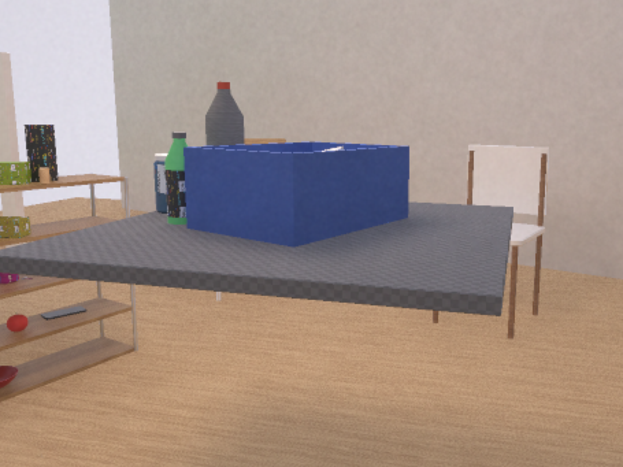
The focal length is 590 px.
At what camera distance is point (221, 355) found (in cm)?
251.9

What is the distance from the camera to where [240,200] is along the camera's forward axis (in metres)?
1.154

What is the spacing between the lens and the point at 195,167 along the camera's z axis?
4.022 feet

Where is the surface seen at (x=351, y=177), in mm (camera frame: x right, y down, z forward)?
(82, -115, 1186)

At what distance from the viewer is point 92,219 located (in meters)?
2.535

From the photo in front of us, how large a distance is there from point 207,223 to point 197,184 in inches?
3.27

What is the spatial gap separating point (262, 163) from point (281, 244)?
154 mm

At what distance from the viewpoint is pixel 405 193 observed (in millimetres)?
1356

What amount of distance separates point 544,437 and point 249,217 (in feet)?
4.113

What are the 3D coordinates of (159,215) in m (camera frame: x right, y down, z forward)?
(-0.353, -0.044, 1.437)

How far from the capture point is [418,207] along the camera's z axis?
153.5cm

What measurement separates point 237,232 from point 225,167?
128 millimetres

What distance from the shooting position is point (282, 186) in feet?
3.529

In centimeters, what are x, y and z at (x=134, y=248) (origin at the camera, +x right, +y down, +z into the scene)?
(-31.0, 2.5, 109.2)

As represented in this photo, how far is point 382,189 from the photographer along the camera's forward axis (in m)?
1.279

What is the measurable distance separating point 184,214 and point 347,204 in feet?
1.215

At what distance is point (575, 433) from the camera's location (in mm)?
1793
